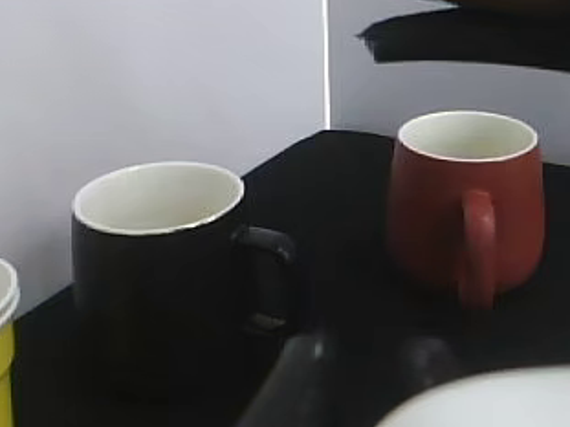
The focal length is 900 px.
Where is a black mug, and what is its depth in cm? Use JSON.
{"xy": [175, 275], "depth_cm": 39.9}
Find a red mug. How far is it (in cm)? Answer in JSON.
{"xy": [464, 229], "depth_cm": 45.5}
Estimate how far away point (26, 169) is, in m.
0.48
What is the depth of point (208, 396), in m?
0.42
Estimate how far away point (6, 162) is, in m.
0.46
